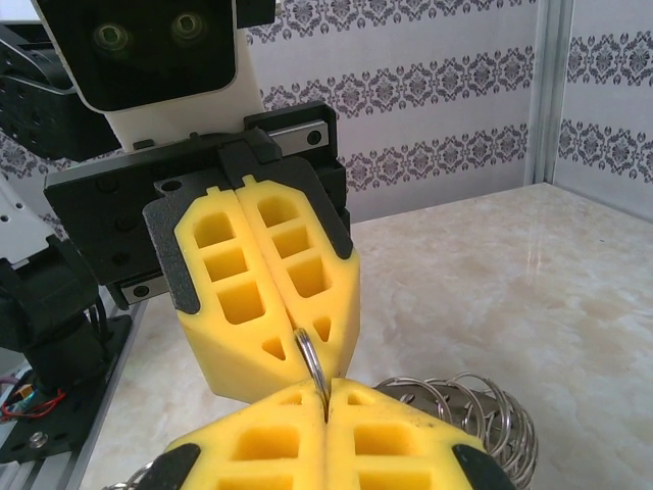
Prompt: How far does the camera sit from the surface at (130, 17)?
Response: In this image, the depth of the surface at (130, 17) is roughly 9.6 centimeters.

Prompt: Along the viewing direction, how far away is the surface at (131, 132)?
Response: The surface at (131, 132) has a depth from the camera of 13.5 centimeters.

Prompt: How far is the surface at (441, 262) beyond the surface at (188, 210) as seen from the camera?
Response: The camera's distance to the surface at (441, 262) is greater than its distance to the surface at (188, 210) by 42.7 centimeters.

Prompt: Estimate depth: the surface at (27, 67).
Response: Relative to the camera, the surface at (27, 67) sits at a depth of 19.2 centimeters.

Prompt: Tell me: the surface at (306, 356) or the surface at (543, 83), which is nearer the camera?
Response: Of the surface at (306, 356) and the surface at (543, 83), the one in front from the camera's view is the surface at (306, 356).

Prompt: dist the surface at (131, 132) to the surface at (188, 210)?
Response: The estimated distance from the surface at (188, 210) to the surface at (131, 132) is 4.5 centimeters.

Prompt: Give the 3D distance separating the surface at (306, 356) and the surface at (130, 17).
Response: Measured in 3D, the distance from the surface at (306, 356) to the surface at (130, 17) is 9.2 centimeters.

